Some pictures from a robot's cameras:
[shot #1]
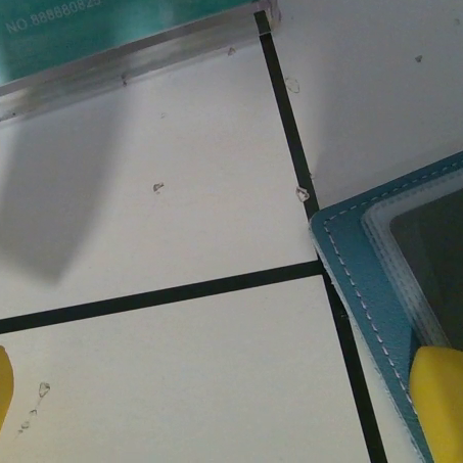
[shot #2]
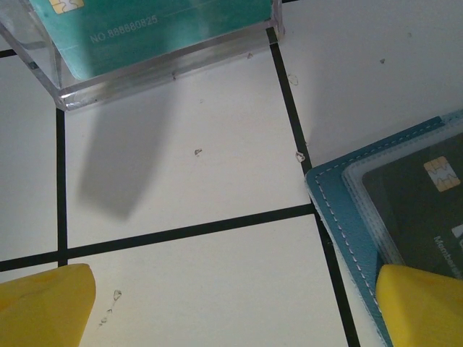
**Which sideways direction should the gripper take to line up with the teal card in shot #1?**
left

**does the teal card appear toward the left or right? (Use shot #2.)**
left

